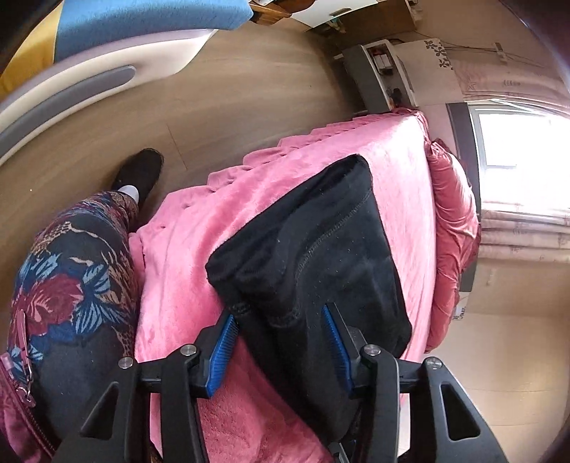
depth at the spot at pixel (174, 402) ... 45 mm
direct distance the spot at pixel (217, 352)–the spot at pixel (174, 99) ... 685 mm
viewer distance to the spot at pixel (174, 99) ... 479 mm
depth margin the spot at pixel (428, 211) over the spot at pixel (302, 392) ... 591 mm
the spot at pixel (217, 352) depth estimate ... 74 mm
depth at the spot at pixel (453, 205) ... 890 mm
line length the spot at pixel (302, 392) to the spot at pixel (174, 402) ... 95 mm
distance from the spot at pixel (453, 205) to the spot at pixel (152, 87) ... 1403 mm
